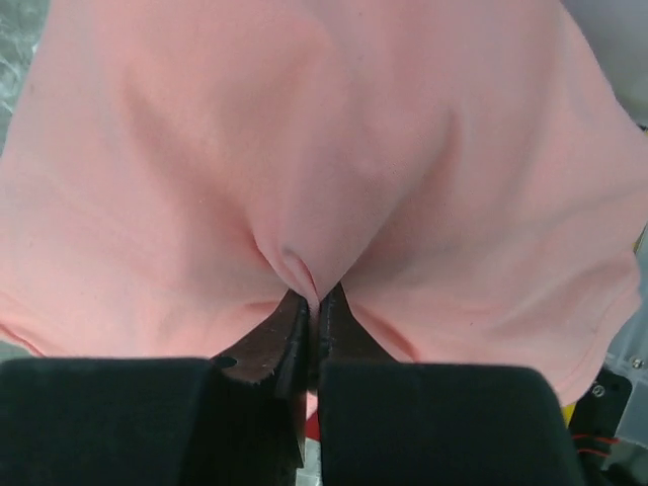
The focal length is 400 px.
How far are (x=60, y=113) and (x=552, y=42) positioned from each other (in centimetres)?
21.8

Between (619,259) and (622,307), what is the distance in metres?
0.027

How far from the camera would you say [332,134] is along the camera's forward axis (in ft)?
0.532

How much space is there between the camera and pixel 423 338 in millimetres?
177

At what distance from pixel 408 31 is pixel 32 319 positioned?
218mm

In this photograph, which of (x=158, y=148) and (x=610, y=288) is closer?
(x=158, y=148)

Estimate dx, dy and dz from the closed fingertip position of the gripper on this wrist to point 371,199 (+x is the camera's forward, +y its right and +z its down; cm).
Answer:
(1.4, 2.1, -3.5)

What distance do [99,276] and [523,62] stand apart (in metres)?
0.214

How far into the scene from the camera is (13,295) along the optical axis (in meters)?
0.188

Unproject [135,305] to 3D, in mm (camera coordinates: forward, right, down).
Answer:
(182, -90, 29)

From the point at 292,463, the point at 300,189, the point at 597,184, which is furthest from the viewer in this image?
the point at 597,184

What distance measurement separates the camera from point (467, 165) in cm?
17.2

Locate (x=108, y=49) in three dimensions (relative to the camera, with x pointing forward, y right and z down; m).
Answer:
(0.163, -0.092, -0.080)

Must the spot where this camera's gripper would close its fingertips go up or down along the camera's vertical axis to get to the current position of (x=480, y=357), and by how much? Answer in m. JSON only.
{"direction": "down", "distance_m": 0.036}

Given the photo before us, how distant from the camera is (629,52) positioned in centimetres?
22.6

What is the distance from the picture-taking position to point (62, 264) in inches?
7.22

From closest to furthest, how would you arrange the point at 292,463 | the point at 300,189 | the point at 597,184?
the point at 292,463 < the point at 300,189 < the point at 597,184

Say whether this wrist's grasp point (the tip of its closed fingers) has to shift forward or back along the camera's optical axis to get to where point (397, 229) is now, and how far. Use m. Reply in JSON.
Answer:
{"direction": "forward", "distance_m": 0.021}

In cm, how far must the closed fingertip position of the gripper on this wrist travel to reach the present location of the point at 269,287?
2.9

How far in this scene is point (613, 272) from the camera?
19.3 cm

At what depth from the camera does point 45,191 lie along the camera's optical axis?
17.9 centimetres

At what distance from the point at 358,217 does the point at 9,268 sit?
16.7 centimetres

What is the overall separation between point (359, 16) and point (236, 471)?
16.7 cm

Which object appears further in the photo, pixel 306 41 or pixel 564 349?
pixel 564 349

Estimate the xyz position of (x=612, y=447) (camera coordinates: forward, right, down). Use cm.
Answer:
(34.2, 24.3, 17.9)

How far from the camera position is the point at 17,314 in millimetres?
191

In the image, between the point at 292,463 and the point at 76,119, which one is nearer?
the point at 292,463
